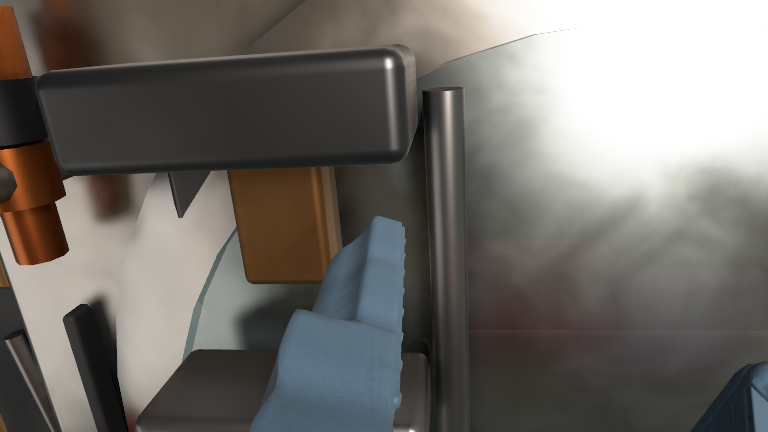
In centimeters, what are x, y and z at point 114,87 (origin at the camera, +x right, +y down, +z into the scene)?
(-8.3, -4.0, 15.7)

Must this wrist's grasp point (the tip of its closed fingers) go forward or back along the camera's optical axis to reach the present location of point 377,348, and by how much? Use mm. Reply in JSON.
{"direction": "back", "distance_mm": 62}

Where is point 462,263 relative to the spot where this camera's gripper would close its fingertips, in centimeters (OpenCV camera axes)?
(3.1, 0.4, 6.4)

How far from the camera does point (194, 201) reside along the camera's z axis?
0.248 meters

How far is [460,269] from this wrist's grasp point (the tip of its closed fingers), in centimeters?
7.1

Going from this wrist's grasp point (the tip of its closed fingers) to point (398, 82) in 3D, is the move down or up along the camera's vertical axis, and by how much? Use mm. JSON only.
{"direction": "up", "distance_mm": 55}

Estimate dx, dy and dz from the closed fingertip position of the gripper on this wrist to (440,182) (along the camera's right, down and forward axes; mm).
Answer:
(20, -29, 51)

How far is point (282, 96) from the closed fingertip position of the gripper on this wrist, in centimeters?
6.1

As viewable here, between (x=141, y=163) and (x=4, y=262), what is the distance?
0.698 ft

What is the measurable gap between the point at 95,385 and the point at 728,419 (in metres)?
0.328

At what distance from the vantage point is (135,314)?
280mm

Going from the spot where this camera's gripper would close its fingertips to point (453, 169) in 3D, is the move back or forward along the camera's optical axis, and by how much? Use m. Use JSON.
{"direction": "forward", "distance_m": 0.049}

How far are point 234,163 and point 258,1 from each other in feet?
0.377

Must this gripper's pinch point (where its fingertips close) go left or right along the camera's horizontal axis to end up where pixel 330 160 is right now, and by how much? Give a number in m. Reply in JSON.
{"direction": "left", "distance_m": 0.019}

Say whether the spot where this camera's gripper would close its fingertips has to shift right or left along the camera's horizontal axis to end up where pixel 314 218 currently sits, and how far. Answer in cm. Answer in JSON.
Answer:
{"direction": "left", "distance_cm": 3.1}

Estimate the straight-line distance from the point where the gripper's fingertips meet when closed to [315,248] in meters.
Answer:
0.073

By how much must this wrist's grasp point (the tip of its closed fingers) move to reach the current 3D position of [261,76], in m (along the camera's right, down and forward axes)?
(-0.038, -0.057, 0.001)

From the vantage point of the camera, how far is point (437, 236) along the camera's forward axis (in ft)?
0.687

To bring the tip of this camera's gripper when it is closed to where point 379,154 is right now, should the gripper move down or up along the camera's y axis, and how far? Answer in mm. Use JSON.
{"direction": "up", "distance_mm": 35}

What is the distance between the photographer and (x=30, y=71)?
24.1 cm
